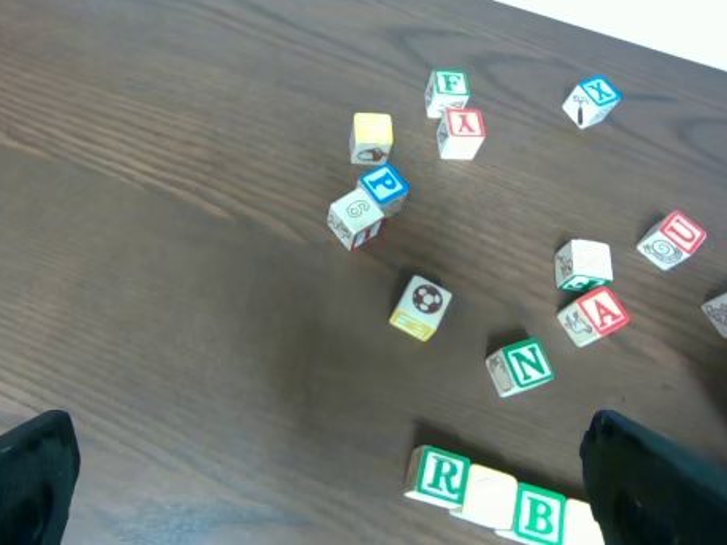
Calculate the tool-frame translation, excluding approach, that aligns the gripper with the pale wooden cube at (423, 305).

Right by 67 millimeters, then down by 112 millimeters.

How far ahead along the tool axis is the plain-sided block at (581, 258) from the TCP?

274 millimeters.

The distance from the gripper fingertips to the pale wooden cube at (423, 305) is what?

267 millimeters.

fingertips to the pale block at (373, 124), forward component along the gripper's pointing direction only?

354 millimeters.

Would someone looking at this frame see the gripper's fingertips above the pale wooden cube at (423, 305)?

No.

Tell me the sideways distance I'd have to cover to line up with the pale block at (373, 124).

Right by 39 millimeters.

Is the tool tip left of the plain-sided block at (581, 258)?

Yes.

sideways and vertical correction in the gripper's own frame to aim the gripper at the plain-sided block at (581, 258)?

Right by 190 millimeters, then down by 95 millimeters.

